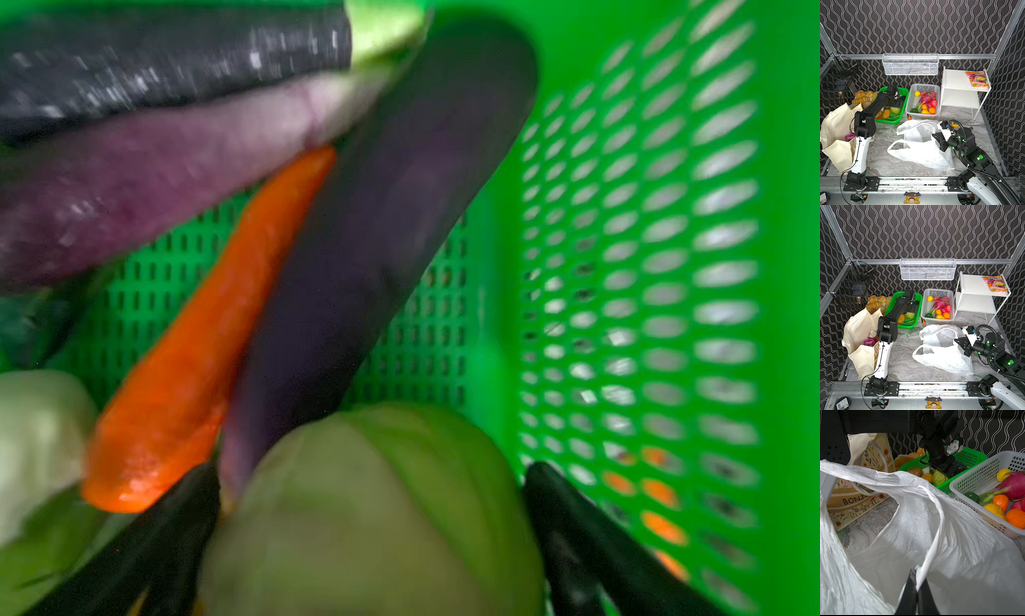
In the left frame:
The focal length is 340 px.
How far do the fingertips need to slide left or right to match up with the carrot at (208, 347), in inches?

Left 2.1 in

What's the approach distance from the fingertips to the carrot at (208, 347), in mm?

34 mm

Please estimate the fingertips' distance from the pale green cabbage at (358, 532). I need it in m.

0.034 m

